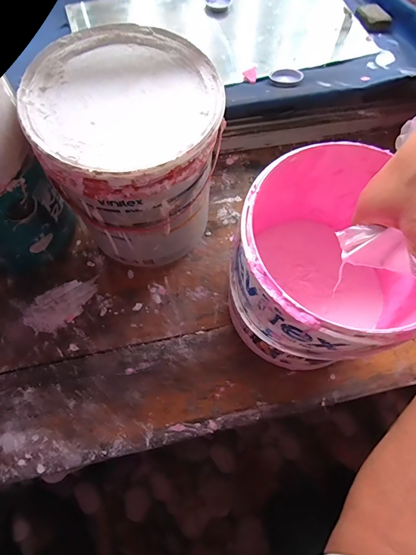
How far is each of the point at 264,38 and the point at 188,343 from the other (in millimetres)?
736

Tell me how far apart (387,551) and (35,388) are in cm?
36.2

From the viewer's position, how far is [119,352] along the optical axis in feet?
1.342

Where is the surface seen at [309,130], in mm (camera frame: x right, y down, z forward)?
(157, -228, 521)

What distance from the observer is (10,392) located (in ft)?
1.265

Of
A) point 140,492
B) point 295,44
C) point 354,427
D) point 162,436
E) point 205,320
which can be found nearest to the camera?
point 162,436

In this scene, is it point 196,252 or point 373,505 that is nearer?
point 373,505

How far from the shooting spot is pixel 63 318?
41.6 cm

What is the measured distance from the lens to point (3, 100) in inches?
10.80

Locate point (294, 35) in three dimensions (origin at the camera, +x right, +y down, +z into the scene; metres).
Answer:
(0.187, -0.524, 0.728)

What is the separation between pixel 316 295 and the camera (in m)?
0.382

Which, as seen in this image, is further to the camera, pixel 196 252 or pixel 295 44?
pixel 295 44

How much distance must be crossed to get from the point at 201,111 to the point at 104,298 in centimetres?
25.3

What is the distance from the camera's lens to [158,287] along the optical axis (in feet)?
1.445

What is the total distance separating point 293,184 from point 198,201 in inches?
4.10

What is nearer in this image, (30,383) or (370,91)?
(30,383)

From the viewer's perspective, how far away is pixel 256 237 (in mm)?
389

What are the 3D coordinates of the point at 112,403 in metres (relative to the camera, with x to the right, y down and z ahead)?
(-0.110, 0.144, 0.386)

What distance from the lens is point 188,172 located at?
0.306 metres

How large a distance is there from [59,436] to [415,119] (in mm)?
566

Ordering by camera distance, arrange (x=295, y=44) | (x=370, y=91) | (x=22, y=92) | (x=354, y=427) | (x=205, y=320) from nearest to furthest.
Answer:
(x=22, y=92) → (x=205, y=320) → (x=370, y=91) → (x=295, y=44) → (x=354, y=427)

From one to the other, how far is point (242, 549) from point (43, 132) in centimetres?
106.0

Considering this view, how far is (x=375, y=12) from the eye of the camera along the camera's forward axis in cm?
58.4
